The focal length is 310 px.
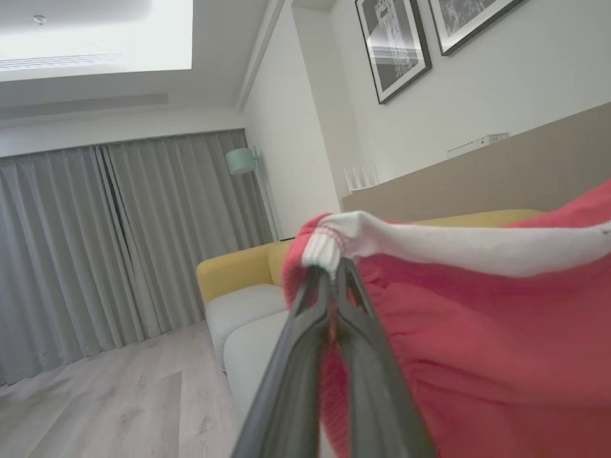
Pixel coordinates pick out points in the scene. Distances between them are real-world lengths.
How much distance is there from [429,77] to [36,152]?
141.11 inches

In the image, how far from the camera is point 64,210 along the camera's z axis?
10.438 feet

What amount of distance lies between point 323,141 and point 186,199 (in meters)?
2.11

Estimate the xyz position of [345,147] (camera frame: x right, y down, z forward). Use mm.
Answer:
(269, -541, 2086)

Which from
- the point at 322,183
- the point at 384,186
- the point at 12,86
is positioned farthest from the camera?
the point at 12,86

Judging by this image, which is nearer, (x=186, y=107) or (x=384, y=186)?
(x=384, y=186)

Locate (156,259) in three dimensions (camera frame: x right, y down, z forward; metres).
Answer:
(-1.575, 0.333, 3.412)

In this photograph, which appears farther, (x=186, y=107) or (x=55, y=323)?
(x=186, y=107)

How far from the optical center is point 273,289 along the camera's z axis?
7.455 feet

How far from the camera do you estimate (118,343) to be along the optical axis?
3203 millimetres

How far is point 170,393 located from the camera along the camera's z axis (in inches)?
70.64

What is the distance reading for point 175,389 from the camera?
71.94 inches

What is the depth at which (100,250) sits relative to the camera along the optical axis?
3.25 m

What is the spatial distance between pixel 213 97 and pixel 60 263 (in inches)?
89.56

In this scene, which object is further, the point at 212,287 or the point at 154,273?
the point at 154,273

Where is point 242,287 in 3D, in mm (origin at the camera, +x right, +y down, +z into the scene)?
(-555, 525, 2786)

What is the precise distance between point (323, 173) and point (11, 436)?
241.0cm

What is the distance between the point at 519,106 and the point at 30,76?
324.8 cm

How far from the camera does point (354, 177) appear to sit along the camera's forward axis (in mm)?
2022

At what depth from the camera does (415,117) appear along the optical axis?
1631mm

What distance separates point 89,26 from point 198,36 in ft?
2.45

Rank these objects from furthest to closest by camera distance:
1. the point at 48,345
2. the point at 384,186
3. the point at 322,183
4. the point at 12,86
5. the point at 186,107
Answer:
the point at 186,107
the point at 48,345
the point at 12,86
the point at 322,183
the point at 384,186

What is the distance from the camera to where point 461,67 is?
131.9cm
